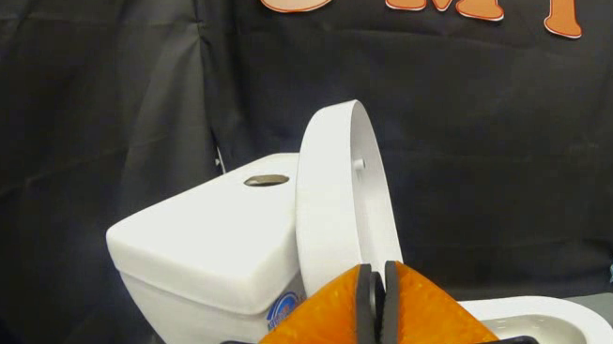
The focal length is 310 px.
Say how far the surface at x=459, y=256 is from the surface at x=138, y=172. Give it in mm.
=> 1180 mm
Depth estimate for the surface at x=165, y=69, please. Give it in mm.
=> 928 mm
distance from camera to the surface at x=138, y=172? Give it in mm.
=> 920 mm
What's the spatial distance between the surface at x=165, y=69 and the surface at x=514, y=155? Give it in mm.
=> 1231 mm
